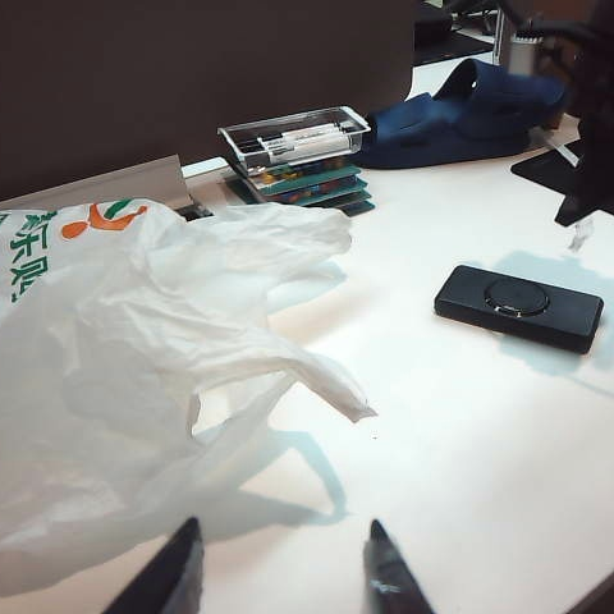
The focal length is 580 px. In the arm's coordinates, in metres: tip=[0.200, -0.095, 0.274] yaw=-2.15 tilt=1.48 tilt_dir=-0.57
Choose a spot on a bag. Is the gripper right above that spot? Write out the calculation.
Bag: pixel (82, 325)
Where the gripper would land: below the image
Error right in the image ≈ -0.139 m
Error up in the image ≈ 0.195 m
Image right, in the arm's axes = (cos(yaw), sin(yaw)) = (cos(-2.15), sin(-2.15)) = (-0.547, -0.837)
Image up, in the arm's axes = (-sin(yaw), cos(yaw)) = (0.837, -0.547)
Move = error right × image right + error up × image up = -0.139 × (-0.547, -0.837) + 0.195 × (0.837, -0.547) = (0.239, 0.010) m
Goal = tip + move = (0.200, -0.095) + (0.239, 0.010) = (0.439, -0.085) m
Distance to move = √(0.239² + 0.010²) = 0.239 m
Lined up (within 0.02 m)? 0.239 ≥ 0.02, so no
